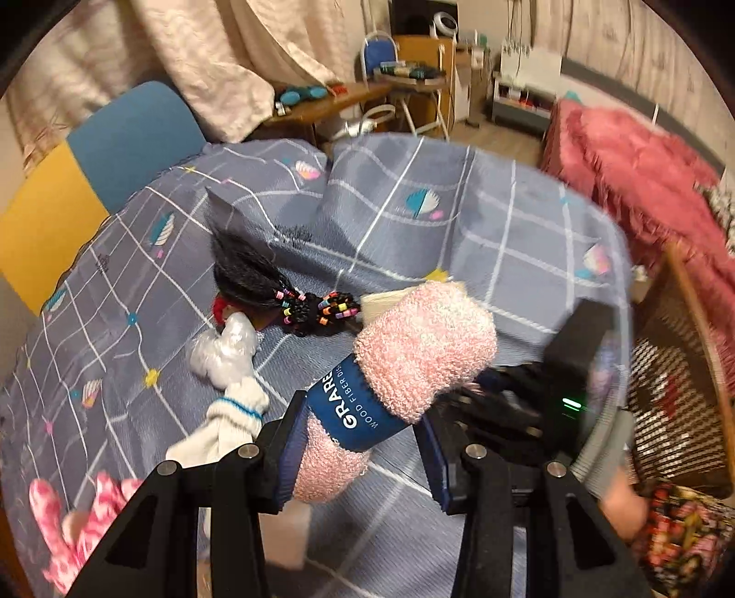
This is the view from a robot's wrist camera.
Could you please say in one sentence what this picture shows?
A black two-jawed gripper holds a rolled, fluffy item with a paper band above a cloth-covered surface scattered with small things, in a furnished room.

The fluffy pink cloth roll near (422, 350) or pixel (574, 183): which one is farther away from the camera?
pixel (574, 183)

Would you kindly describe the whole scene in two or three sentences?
In the foreground, a gripper is over a blue-grey cloth with white lines and shell designs, where several small items lie, including a bundle of black hair-like strands with colourful beads. Behind it are a yellow and blue backrest, pale curtains, a wooden table and a folding chair. On the right are a bed-like surface with a reddish-pink cover and part of a woven chair.

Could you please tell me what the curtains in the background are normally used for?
Covering windows and blocking light.

